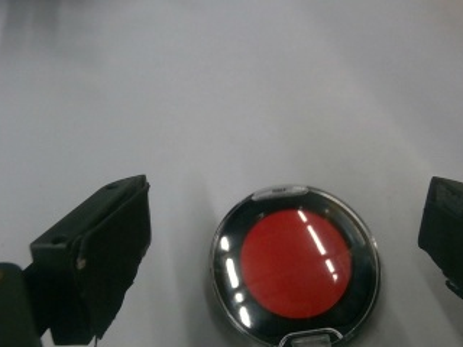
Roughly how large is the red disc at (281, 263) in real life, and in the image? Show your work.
Actual size ≈ 3.9 cm
Edges: (242, 263), (350, 263)
Apparent size = 350 - 242 = 108 px
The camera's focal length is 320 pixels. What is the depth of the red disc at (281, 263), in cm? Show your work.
Depth = focal length · actual size / apparent size = 320 · 3.9 / 108 = 11.6 cm
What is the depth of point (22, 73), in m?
0.198
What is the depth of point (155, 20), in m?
0.224
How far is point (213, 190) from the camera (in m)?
0.142
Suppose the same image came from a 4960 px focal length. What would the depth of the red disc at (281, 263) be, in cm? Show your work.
Depth = focal length · actual size / apparent size = 4960 · 3.9 / 108 = 179.1 cm
